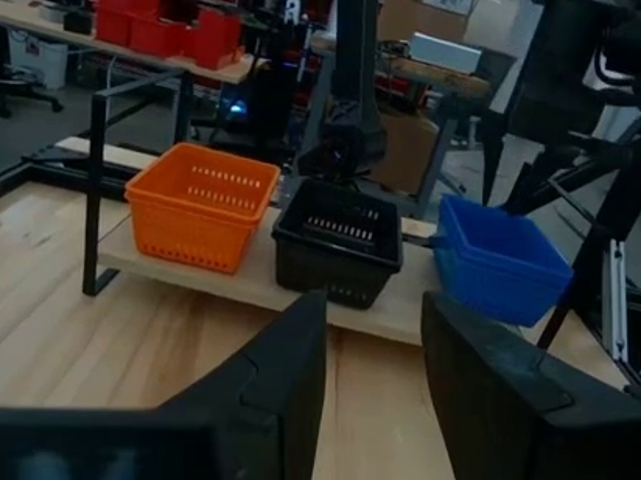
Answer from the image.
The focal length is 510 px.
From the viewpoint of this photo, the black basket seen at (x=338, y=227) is 56.1 cm away.
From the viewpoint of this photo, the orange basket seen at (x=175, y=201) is 40.7 cm away.
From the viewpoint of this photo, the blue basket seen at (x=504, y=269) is 45.2 cm away.
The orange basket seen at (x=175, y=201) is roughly 11.0 cm across.
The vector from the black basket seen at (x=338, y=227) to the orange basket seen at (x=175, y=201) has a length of 20.4 cm.
